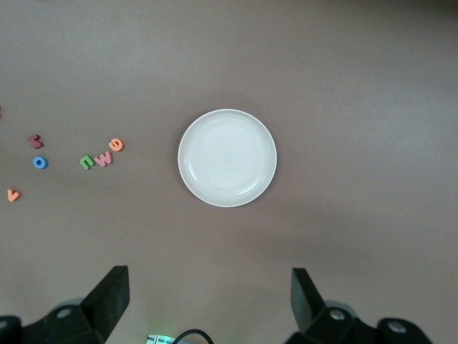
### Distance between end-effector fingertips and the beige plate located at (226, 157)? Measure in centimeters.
~42.1 centimeters.

